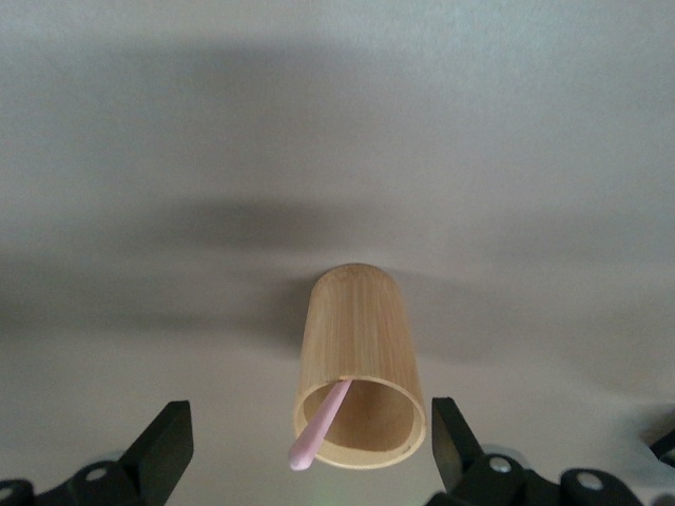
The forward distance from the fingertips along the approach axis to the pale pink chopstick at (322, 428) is 2 in.
